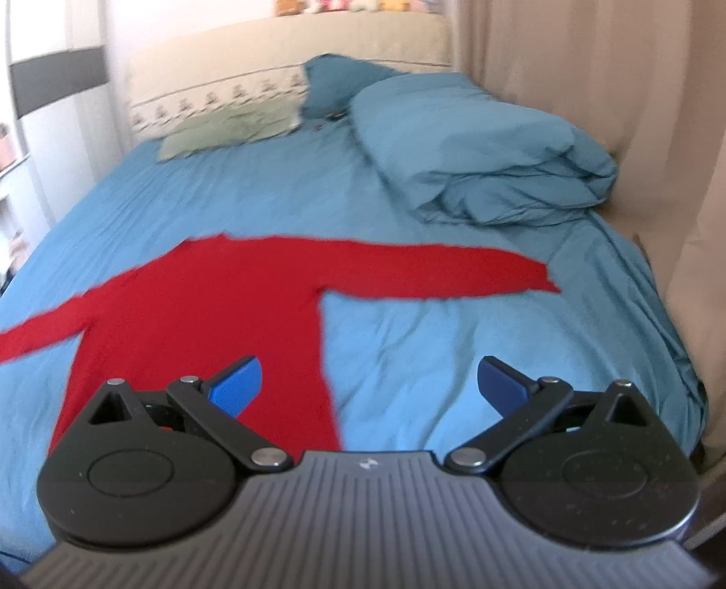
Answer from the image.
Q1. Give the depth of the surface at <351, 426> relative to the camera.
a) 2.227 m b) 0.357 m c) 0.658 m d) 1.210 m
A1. b)

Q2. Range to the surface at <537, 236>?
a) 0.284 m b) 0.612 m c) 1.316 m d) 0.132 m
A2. b)

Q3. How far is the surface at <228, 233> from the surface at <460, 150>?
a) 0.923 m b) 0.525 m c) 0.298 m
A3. b)

